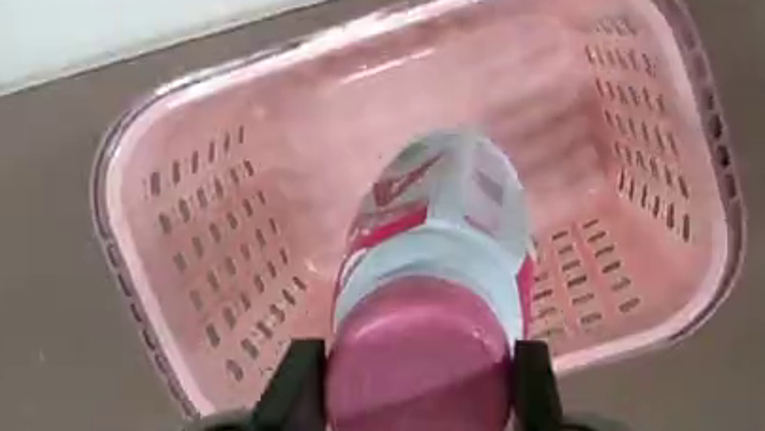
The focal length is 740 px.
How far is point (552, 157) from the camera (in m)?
0.52
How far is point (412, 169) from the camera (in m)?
0.23
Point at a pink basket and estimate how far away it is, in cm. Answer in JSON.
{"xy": [233, 180], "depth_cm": 47.1}
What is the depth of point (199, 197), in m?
0.42
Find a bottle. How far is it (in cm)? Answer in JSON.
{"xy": [429, 318], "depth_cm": 14.3}
